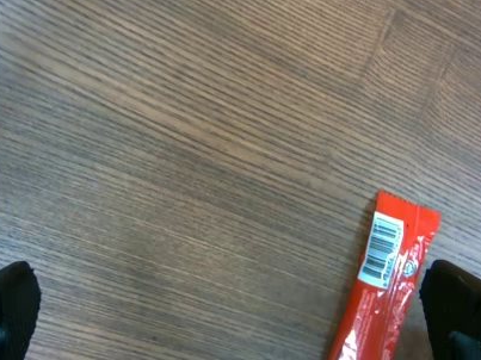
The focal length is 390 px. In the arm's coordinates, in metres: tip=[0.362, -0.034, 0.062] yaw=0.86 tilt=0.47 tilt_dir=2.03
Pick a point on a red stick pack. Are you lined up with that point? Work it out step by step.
Red stick pack: pixel (405, 223)
Spot straight below the gripper: (197, 219)
Offset right in the image ≈ 0.098 m
Offset up in the image ≈ -0.004 m
Image right, in the arm's axes = (cos(yaw), sin(yaw)) = (cos(0.86), sin(0.86)) = (0.652, 0.758)
Image up, in the arm's axes = (-sin(yaw), cos(yaw)) = (-0.758, 0.652)
Move = offset right × image right + offset up × image up = 0.098 × (0.652, 0.758) + (-0.004) × (-0.758, 0.652) = (0.067, 0.072) m
Goal = tip + move = (0.362, -0.034) + (0.067, 0.072) = (0.429, 0.038) m
Distance to move = √(0.067² + 0.072²) = 0.098 m
Lined up (within 0.02 m)? 0.098 ≥ 0.02, so no
